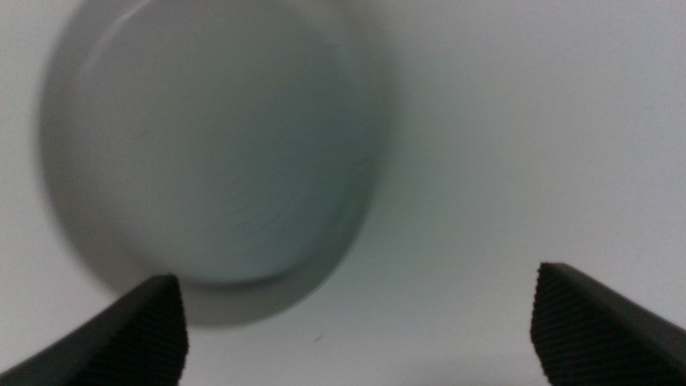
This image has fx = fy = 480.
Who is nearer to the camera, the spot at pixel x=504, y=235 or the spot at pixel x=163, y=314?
The spot at pixel x=163, y=314
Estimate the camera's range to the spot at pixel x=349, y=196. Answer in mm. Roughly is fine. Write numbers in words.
Two hundred forty-two millimetres
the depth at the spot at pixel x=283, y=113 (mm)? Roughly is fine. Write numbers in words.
Two hundred forty-six millimetres
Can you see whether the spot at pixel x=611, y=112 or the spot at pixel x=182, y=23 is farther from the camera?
The spot at pixel x=182, y=23
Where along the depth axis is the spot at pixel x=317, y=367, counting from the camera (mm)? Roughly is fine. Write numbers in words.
Two hundred fifty-four millimetres
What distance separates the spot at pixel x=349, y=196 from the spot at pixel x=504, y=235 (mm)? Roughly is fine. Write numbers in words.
Seventy-five millimetres
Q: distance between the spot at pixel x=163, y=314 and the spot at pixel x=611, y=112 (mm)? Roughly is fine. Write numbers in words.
Two hundred millimetres
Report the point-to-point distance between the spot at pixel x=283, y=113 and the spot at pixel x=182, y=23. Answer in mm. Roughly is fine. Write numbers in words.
Seventy-three millimetres
